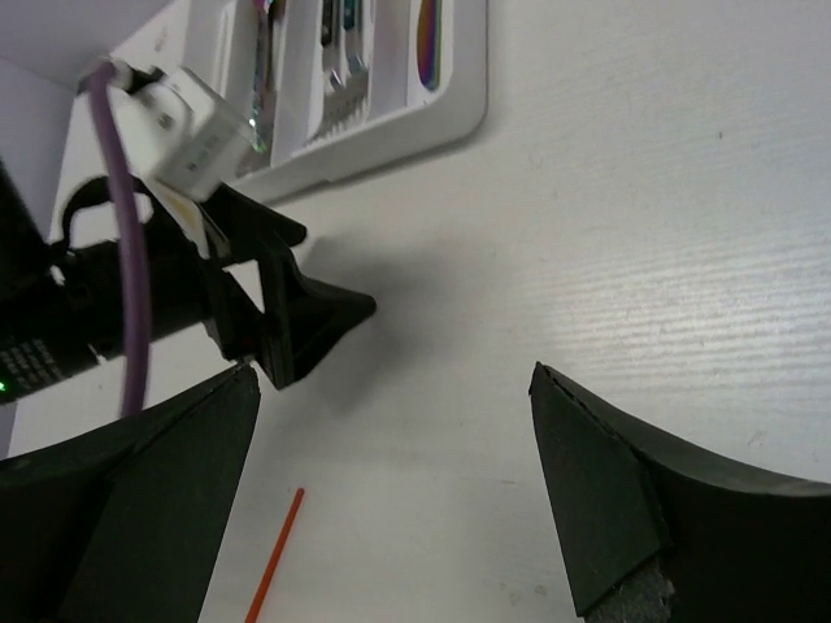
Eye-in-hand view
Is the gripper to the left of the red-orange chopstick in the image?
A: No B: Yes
A
